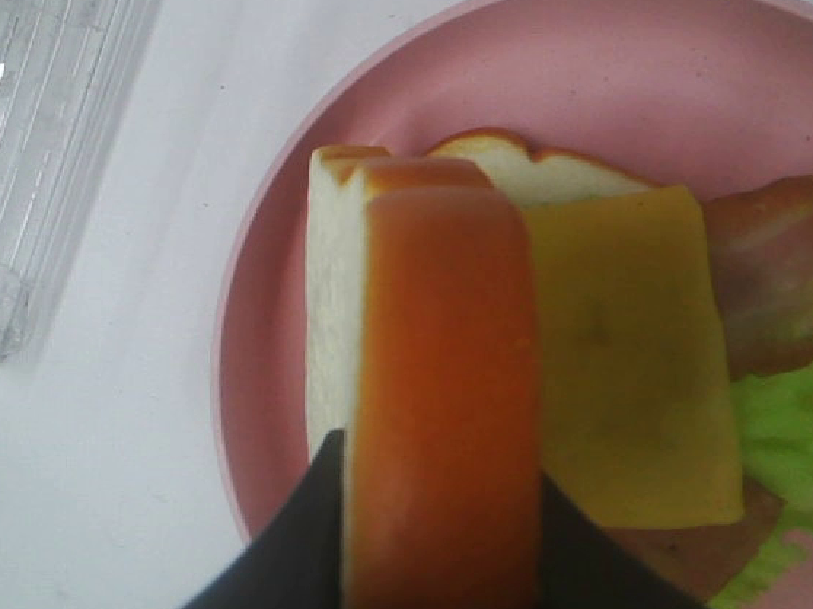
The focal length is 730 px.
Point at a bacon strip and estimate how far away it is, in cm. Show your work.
Position in the image: (784, 244)
Edges: (771, 184), (807, 364)
Apparent span = sqrt((807 - 771)**2 + (364 - 184)**2) = 184 px
Actual span ~ 4.1 cm
Depth = focal length * actual span / apparent span = 730 * 4.1 / 184 = 16.3 cm
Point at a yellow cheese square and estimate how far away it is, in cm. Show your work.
Position in the image: (641, 448)
Edges: (609, 199), (650, 527)
Apparent span = sqrt((650 - 609)**2 + (527 - 199)**2) = 331 px
Actual span ~ 7.8 cm
Depth = focal length * actual span / apparent span = 730 * 7.8 / 331 = 17.2 cm
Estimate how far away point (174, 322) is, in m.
0.249
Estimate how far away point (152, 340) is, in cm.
25.2
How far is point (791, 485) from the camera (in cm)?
17.5
